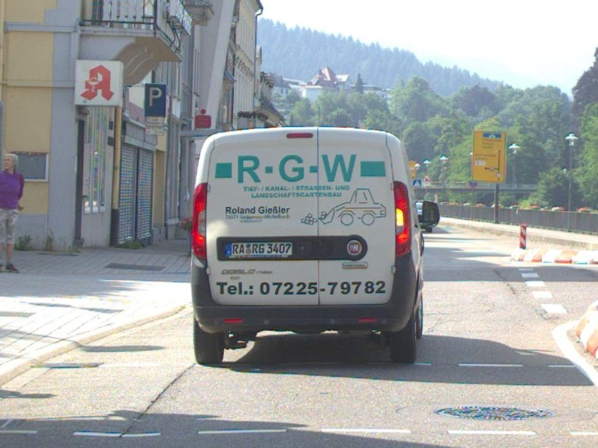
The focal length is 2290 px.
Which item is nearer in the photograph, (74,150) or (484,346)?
(484,346)

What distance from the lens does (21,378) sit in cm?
1666

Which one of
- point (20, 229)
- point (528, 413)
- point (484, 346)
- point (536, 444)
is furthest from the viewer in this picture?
point (20, 229)

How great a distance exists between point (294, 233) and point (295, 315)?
2.05 feet

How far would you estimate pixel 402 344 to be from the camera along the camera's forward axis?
58.1ft

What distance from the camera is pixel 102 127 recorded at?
141ft

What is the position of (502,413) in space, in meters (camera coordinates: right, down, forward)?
(1.27, 1.18, 14.29)

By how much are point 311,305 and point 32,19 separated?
25091 millimetres

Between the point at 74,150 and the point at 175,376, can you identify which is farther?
the point at 74,150

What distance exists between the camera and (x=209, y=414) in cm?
1428

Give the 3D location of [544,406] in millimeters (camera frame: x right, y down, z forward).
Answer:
(1582, 1168, 14790)

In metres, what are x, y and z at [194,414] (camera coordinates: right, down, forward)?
(-0.65, 1.18, 14.38)

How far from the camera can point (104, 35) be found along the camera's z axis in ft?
138

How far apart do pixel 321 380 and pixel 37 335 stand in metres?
4.77

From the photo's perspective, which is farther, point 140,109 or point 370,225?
point 140,109

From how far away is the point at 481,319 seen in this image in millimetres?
23721

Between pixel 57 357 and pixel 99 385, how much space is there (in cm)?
246

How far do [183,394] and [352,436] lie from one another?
2.91 meters

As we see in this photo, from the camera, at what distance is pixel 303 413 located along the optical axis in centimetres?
1418

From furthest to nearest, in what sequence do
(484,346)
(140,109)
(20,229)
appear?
(140,109)
(20,229)
(484,346)

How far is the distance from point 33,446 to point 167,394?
3.27 metres

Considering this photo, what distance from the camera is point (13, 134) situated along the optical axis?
137 feet

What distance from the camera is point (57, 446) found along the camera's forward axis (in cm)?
1235
